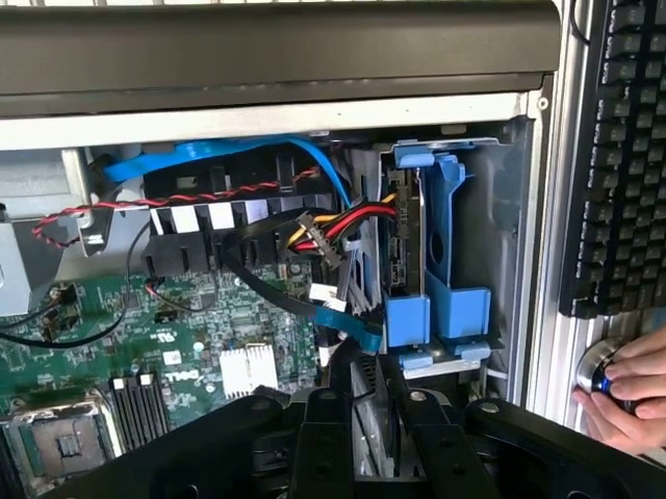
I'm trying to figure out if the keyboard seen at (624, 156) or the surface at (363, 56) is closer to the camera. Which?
The surface at (363, 56) sits closer.

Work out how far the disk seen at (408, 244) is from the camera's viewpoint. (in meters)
Looks like 0.205 meters.

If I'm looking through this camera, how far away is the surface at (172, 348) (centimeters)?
34.1 centimeters, roughly.

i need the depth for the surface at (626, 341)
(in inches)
17.4 inches, roughly.

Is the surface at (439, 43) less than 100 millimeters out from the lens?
no

